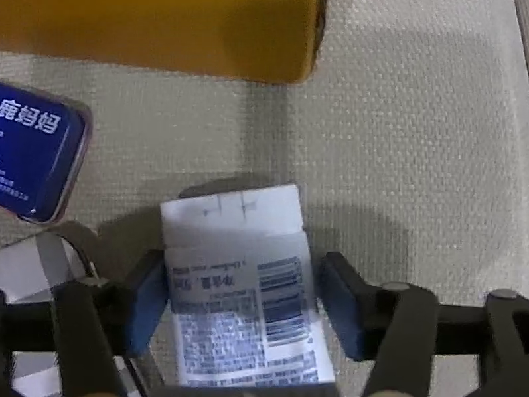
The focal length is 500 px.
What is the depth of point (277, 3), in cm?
11.7
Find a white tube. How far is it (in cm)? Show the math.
Position in the image: (245, 294)
Opposite edges: (169, 299), (313, 283)
Span in the image = √((313 - 169)² + (299 - 283)²) = 145 px
Real span ≈ 3.8 cm
Depth = focal length × real span / span in the image = 500 × 3.8 / 145 = 13.1 cm
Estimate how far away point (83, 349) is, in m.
0.07
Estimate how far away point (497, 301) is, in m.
0.08
